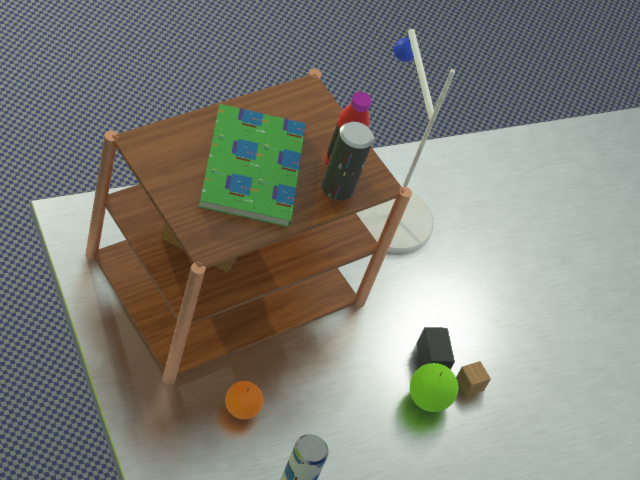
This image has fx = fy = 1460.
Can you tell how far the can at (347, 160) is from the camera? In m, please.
2.20
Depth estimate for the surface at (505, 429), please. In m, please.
2.47
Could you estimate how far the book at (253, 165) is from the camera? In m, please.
2.27
